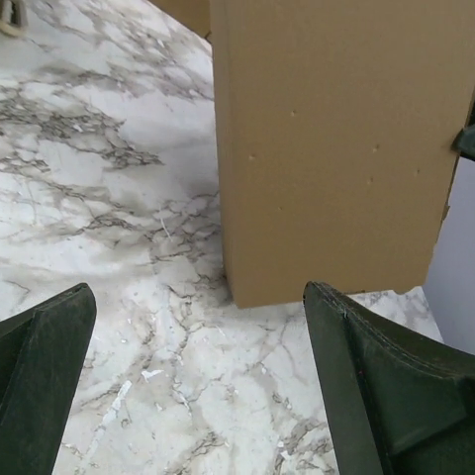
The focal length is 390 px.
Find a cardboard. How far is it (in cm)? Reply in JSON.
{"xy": [343, 98], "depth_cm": 26.1}
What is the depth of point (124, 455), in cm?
26.8
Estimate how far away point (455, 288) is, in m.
0.726
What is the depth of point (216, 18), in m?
0.248
